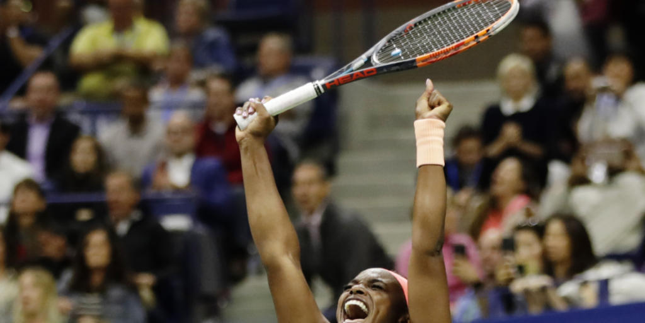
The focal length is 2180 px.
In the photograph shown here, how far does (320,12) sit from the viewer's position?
21719 millimetres

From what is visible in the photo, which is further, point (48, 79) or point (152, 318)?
point (48, 79)

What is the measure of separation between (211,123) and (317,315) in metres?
9.24

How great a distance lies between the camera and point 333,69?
17.3m

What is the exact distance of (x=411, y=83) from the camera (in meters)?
20.1

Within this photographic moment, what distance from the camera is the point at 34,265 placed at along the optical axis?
1254 cm

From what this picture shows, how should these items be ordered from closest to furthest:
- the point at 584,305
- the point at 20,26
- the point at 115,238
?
the point at 584,305 < the point at 115,238 < the point at 20,26

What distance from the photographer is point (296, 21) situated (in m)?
18.5

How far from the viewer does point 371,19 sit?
18953mm

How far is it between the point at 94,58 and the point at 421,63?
1104cm

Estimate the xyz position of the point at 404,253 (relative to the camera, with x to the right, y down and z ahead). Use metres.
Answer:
(0.47, 0.53, 12.47)

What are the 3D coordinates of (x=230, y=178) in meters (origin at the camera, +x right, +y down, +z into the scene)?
(-0.63, 0.12, 14.98)

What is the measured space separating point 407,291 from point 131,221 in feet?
25.3

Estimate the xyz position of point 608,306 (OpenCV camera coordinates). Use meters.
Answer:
(1.31, 0.66, 9.95)

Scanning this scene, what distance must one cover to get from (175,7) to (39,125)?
4750 millimetres

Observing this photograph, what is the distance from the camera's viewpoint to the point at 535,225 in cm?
1126

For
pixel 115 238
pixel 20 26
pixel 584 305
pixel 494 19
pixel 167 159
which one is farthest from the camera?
pixel 20 26

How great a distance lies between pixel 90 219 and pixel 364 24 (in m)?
5.82

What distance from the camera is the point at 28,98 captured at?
16406 millimetres

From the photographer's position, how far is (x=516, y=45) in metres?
20.1

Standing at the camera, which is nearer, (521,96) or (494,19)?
(494,19)

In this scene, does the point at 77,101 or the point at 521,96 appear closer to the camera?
the point at 521,96

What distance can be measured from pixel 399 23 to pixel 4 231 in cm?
857
